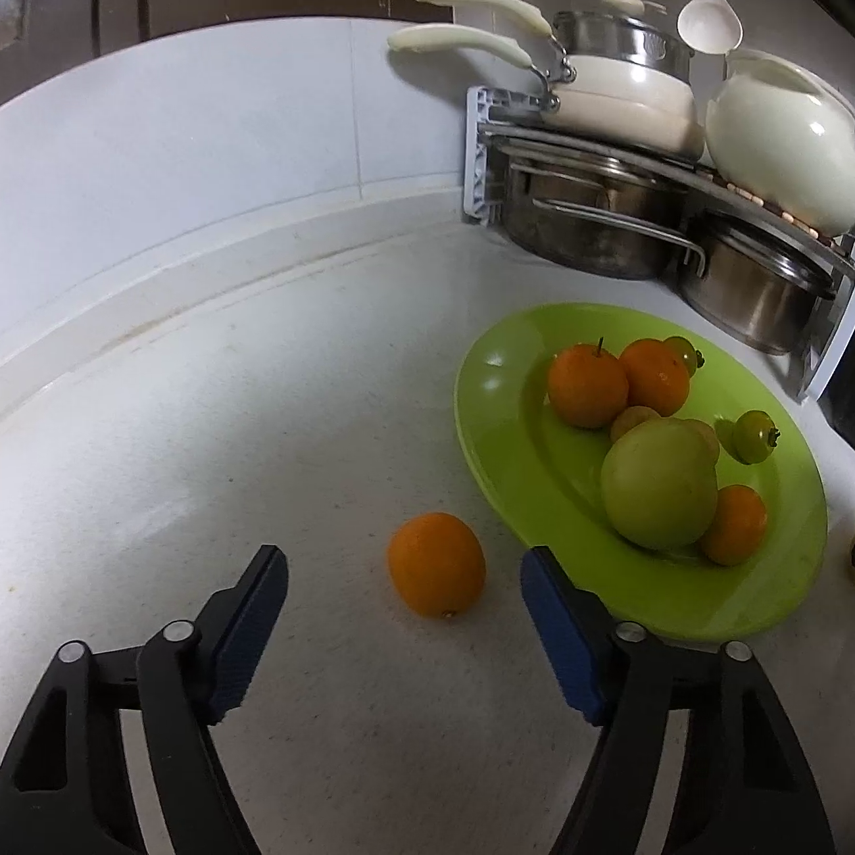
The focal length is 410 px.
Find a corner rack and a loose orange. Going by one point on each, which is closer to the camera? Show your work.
Corner rack: at (478, 158), depth ~ 34.8 cm
Loose orange: at (437, 564), depth ~ 11.8 cm
Compare the depths: 11.8 < 34.8
Answer: loose orange
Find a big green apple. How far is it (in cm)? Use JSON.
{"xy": [659, 484], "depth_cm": 11.7}
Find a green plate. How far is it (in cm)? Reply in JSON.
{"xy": [494, 421], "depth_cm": 17.2}
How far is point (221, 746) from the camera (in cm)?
9.8
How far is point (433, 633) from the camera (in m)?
0.129
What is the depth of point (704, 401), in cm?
19.8
